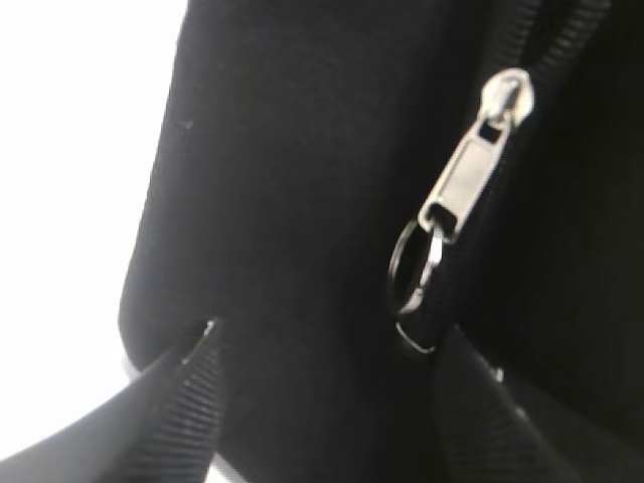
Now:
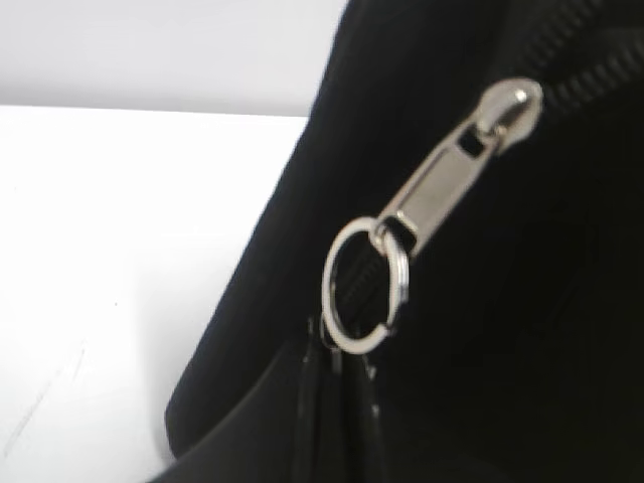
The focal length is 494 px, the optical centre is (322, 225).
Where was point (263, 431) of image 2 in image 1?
on the gripper
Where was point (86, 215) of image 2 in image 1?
[25, 146]
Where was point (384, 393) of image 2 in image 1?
on the gripper
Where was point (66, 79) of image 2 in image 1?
out of view
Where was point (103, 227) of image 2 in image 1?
[46, 157]
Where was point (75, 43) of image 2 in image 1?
out of view
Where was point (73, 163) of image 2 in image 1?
[7, 94]
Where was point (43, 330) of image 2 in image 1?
out of view
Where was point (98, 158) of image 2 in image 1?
[35, 88]
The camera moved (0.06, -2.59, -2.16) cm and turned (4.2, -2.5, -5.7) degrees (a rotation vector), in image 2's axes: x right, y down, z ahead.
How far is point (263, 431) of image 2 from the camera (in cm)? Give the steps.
Same point in image 1: it moves with the camera, so can't triangulate
Estimated depth ≈ 7.3 cm
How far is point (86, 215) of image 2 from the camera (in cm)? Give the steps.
Same point in image 1: (25, 146)
Lens distortion: small
With the camera's turn undone = (25, 146) rotated by (-4.2, 2.5, 5.7) degrees = (64, 157)
Shift in y = 157 − 215 = -58 px
Pixels from centre = 157 − 225 = -68 px
Depth = (focal length × move down − pixels from centre × move ahead) / shift = (494 × (-2.59) − (-68) × (-2.16)) / (-58) = (-1279.46 − 146.88) / (-58) = -1426.34 / (-58) = 24.6 cm
